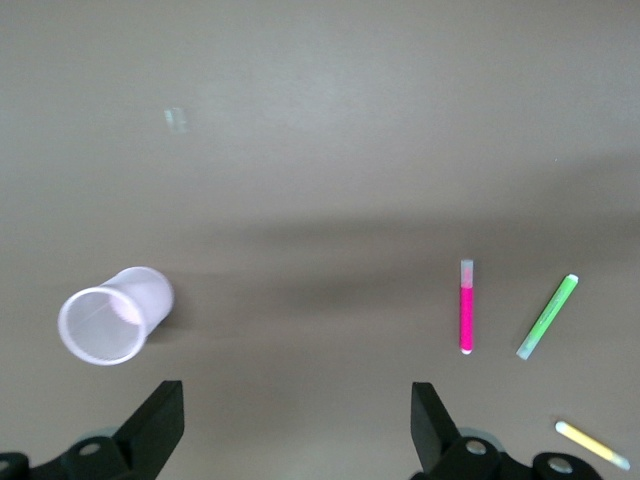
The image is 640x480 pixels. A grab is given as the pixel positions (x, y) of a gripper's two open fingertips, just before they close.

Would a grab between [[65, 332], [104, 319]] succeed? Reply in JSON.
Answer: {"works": true}

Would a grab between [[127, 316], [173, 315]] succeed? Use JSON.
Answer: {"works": true}

